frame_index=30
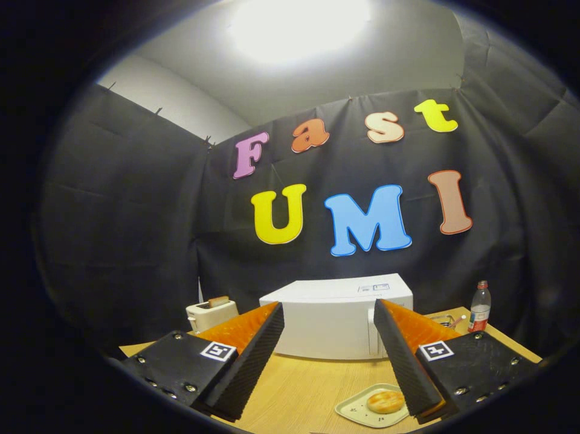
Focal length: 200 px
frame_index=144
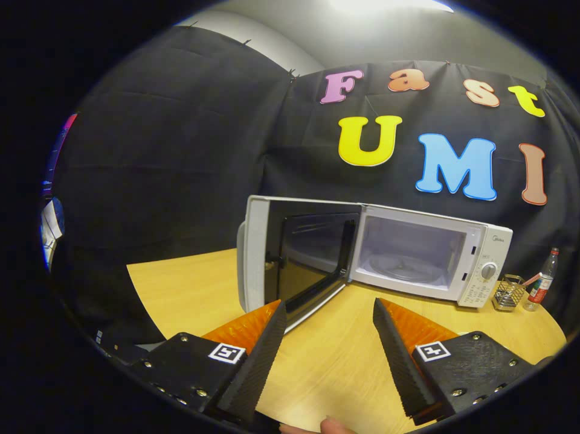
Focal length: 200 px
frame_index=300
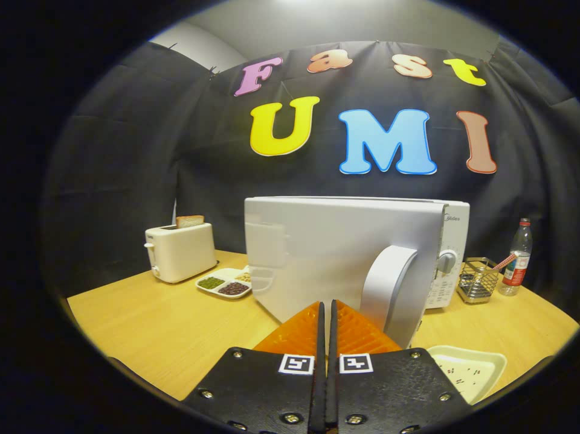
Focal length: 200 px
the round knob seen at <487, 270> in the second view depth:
9.6 in
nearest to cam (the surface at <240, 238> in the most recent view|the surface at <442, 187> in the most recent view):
the surface at <442, 187> in the most recent view
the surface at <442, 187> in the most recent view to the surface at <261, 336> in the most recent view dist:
26.7 in
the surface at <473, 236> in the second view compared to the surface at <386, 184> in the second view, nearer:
the surface at <473, 236> in the second view
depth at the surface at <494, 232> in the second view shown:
9.4 in
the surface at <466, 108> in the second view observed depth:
18.5 in
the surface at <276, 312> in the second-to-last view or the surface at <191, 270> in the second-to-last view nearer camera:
the surface at <276, 312> in the second-to-last view
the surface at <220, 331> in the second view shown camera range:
3.6 in
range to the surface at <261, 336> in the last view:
10.0 in
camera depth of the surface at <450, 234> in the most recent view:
9.2 in
